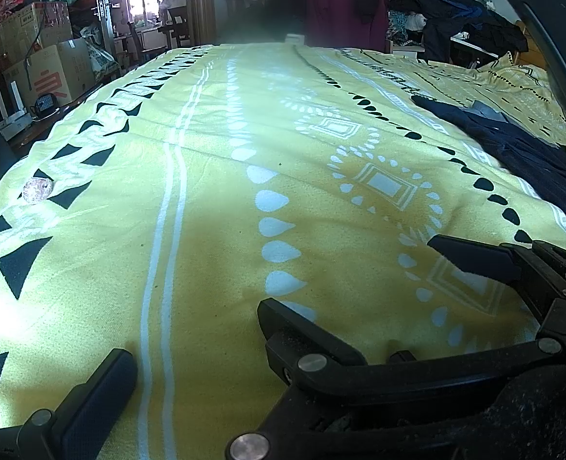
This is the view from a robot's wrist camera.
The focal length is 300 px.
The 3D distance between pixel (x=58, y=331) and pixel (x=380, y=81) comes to one hundred sixty-one centimetres.
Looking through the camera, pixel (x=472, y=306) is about thirty-one centimetres away.
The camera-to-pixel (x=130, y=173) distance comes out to fifty-three centimetres.
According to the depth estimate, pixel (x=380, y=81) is one hundred thirty-six centimetres from the camera.
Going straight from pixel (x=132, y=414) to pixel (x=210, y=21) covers four hundred thirteen centimetres.
